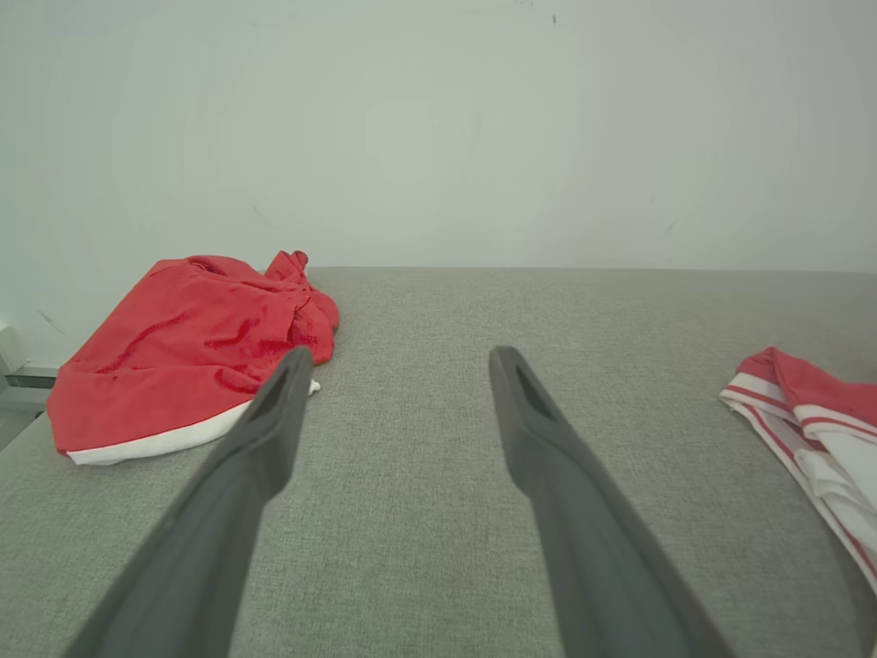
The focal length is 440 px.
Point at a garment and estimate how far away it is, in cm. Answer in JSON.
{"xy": [157, 385], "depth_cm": 27.9}
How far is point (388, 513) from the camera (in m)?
0.222
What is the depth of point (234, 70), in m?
0.563
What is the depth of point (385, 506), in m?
0.225
